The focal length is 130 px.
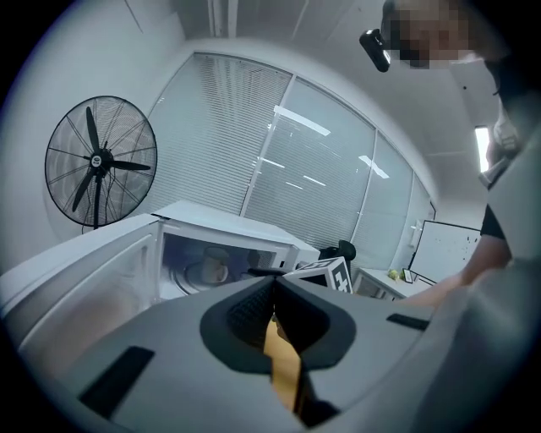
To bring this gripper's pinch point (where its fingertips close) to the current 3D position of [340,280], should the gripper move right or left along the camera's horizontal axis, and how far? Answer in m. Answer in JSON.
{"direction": "right", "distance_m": 0.085}

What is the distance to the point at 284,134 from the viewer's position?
91.7cm

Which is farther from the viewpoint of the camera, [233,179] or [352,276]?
[352,276]

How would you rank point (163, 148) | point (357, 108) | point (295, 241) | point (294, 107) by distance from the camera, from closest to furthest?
point (295, 241), point (163, 148), point (294, 107), point (357, 108)

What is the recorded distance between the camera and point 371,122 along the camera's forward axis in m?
1.050

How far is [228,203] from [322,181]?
78.5 cm

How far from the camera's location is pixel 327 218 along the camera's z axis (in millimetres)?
1080

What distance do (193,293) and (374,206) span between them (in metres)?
1.647

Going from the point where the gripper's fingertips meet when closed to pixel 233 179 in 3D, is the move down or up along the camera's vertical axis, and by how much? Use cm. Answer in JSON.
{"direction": "up", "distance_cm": 31.9}

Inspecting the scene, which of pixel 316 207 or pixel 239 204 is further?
pixel 316 207

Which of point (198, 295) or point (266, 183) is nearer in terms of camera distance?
point (198, 295)

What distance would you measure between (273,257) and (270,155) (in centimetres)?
81.0

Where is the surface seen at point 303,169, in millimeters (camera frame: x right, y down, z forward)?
(261, -375, 983)

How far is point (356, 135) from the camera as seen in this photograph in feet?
3.439

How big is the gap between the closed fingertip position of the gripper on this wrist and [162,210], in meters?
0.284

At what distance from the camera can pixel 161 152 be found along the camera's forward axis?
0.742 meters

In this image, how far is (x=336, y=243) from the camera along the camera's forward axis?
1.133m

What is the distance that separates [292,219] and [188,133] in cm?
106.5

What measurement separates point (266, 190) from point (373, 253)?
145.5 cm

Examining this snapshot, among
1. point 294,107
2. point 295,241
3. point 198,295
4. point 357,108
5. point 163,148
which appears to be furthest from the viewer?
point 357,108

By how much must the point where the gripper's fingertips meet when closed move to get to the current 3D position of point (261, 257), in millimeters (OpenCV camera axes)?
(-41, 85, 300)

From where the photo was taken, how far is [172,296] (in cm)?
24.6

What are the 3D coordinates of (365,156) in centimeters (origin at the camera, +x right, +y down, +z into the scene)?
(98.9, -62.2, 109.7)

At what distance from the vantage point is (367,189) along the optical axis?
1135 millimetres

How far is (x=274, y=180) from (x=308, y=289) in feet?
3.039

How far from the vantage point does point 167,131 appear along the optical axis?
0.727m

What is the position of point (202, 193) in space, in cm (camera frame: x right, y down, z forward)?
(-50.6, -16.6, 86.1)
